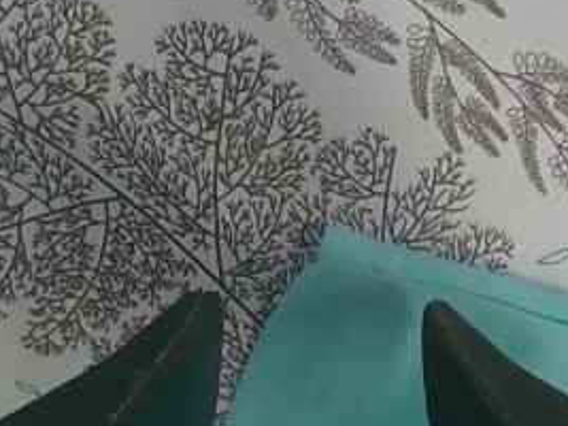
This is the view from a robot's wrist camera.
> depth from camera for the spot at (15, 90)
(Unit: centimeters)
Approx. 16.2 cm
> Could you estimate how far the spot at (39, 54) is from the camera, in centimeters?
Approx. 16.0 cm
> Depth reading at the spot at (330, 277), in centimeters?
Approx. 16.7 cm
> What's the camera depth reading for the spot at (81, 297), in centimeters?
Approx. 17.3 cm
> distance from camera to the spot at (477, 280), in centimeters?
Approx. 16.2 cm
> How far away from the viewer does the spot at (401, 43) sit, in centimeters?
Approx. 15.5 cm
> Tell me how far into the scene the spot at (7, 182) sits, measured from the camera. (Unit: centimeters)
Approx. 16.7 cm
